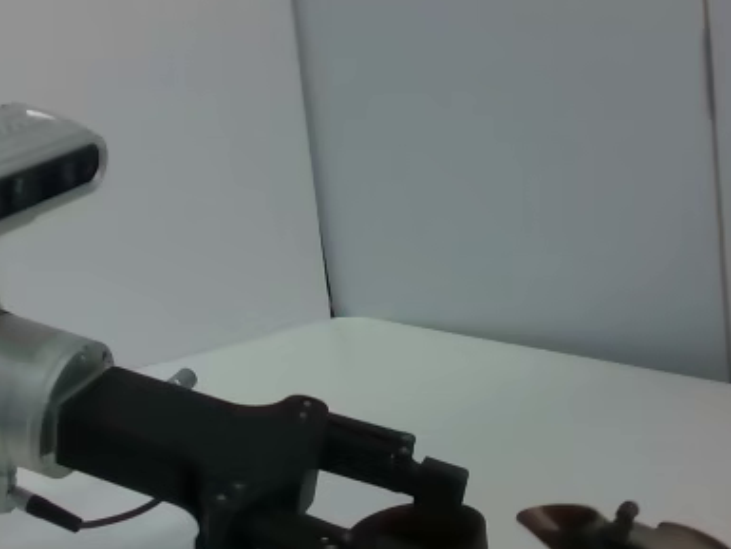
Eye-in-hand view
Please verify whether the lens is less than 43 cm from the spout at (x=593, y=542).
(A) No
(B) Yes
B
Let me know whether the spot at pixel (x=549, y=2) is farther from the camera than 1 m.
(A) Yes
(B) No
B
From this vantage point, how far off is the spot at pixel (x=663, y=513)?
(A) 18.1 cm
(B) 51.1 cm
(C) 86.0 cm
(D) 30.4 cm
B
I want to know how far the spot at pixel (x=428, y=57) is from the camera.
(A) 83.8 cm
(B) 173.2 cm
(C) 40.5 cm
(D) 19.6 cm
A
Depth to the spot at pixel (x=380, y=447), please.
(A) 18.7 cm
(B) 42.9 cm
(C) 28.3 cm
B
